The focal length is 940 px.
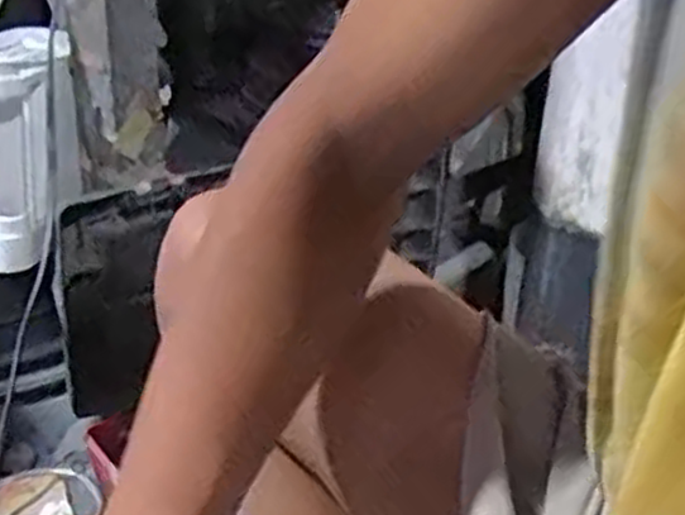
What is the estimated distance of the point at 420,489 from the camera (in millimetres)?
515

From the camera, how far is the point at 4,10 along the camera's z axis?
2.306ft

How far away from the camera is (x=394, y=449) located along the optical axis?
0.51 m

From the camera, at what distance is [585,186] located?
2.706ft

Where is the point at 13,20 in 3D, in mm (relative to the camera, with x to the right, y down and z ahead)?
(-257, -184, 725)

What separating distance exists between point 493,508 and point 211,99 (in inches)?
51.57

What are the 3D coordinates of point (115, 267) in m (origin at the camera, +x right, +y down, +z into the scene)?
(-0.185, 0.009, 0.755)

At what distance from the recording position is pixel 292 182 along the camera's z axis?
14.84 inches

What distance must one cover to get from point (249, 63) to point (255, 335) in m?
1.37

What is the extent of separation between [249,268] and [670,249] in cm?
18.3

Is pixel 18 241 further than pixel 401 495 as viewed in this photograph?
Yes

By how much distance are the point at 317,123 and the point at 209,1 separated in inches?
46.55

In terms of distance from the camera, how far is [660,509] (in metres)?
0.27

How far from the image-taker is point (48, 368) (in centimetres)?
105.9

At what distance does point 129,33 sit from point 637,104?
0.54 metres

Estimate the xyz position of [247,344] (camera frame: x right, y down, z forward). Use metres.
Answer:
(-0.040, 0.036, 0.385)

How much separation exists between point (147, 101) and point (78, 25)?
8.0cm

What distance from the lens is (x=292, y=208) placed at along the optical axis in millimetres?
379

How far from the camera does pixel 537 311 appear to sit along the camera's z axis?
911mm
